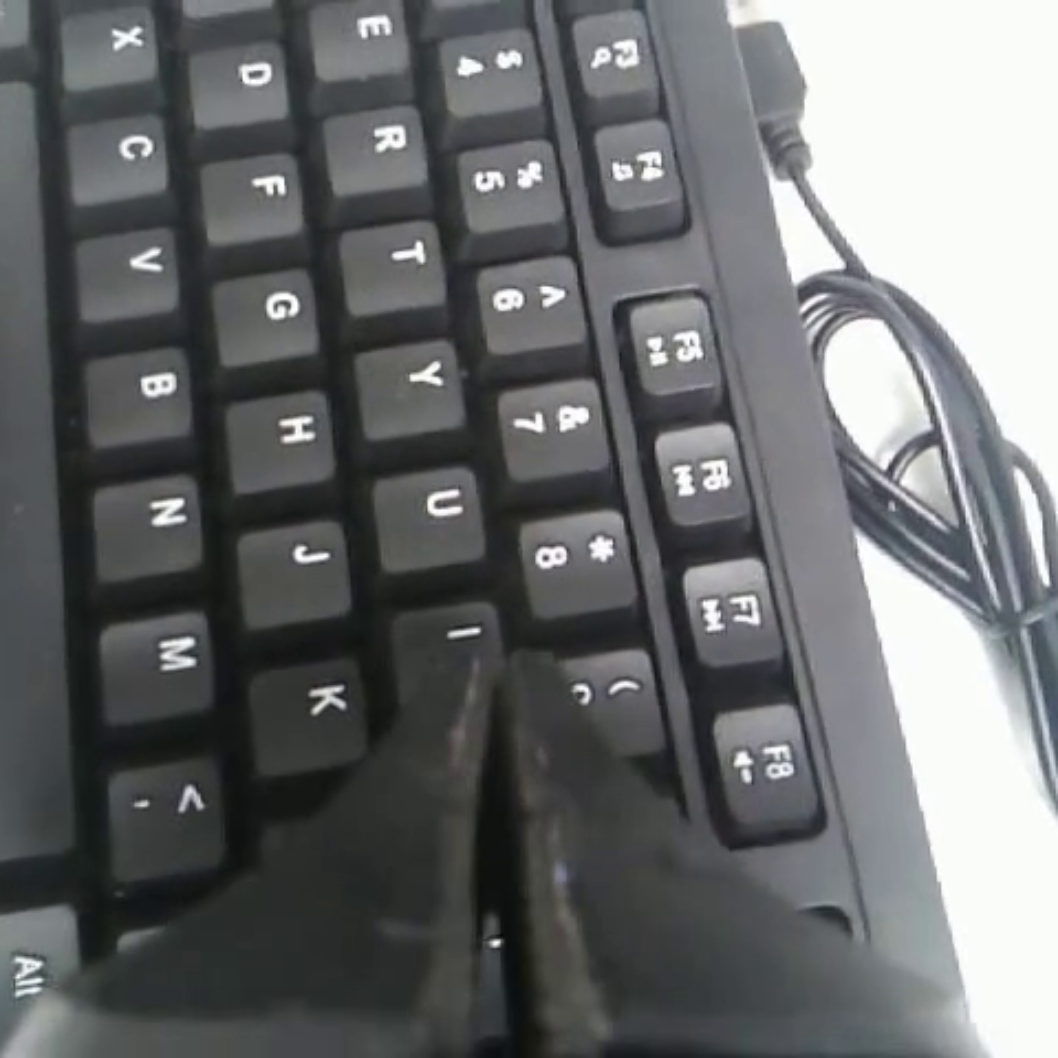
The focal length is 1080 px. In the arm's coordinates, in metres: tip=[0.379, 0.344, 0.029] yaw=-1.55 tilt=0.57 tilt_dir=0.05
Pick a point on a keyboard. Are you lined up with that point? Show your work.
Keyboard: at (294, 351)
Where the gripper would land: (494, 781)
Error right in the image: about -0.029 m
Error up in the image: about 0.058 m
Image right, in the arm's axes = (cos(yaw), sin(yaw)) = (cos(-1.55), sin(-1.55)) = (0.021, -1.000)
Image up, in the arm's axes = (-sin(yaw), cos(yaw)) = (1.000, 0.021)
Move = error right * image right + error up * image up = -0.029 * (0.021, -1.000) + 0.058 * (1.000, 0.021) = (0.057, 0.030) m
New position = tip + move = (0.379, 0.344) + (0.057, 0.030) = (0.436, 0.374) m
Distance to move = sqrt(0.057^2 + 0.030^2) = 0.064 m
Lined up (within 0.02 m)? 0.064 >= 0.02, so no
